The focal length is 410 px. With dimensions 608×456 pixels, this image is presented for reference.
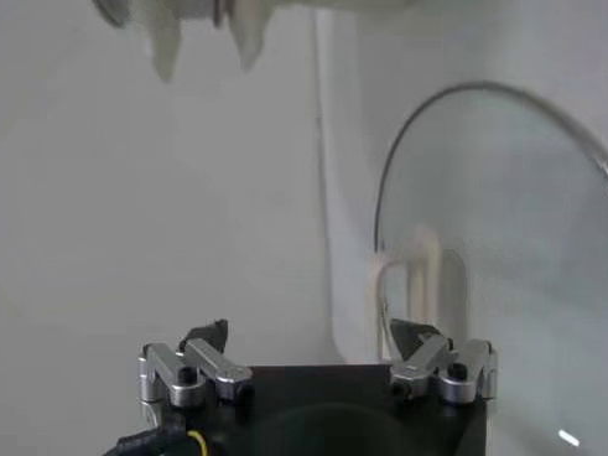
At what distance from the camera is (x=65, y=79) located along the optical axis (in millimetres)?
514

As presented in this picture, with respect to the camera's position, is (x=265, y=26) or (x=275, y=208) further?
(x=275, y=208)

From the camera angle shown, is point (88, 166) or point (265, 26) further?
point (88, 166)

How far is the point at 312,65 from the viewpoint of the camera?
58.0 cm

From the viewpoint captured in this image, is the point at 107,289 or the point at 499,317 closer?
the point at 499,317

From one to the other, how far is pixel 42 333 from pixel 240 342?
290mm

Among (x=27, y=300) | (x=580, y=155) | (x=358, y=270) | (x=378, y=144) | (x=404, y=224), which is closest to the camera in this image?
(x=580, y=155)

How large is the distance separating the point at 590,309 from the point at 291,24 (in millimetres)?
510

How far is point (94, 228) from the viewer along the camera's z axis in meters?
0.560

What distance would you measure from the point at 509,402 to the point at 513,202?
127mm

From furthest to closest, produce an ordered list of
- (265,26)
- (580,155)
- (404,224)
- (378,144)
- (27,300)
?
(27,300)
(378,144)
(404,224)
(265,26)
(580,155)

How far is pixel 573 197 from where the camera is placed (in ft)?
0.651

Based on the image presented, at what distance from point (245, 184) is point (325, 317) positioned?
0.253m

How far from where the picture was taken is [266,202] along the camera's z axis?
1.994ft

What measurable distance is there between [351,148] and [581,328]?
327 mm

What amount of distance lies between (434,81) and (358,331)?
13.33 inches

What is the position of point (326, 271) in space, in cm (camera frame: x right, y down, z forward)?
(3.5, 7.0, 65.0)

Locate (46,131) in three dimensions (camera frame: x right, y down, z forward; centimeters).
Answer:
(-34.0, -12.6, 52.1)

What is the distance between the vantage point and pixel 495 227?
25.4 centimetres

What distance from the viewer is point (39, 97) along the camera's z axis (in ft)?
1.674

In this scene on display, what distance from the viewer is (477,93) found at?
25.7 centimetres

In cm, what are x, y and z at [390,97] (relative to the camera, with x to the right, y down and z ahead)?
(7.8, -11.7, 36.9)

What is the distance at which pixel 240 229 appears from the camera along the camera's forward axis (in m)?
0.607
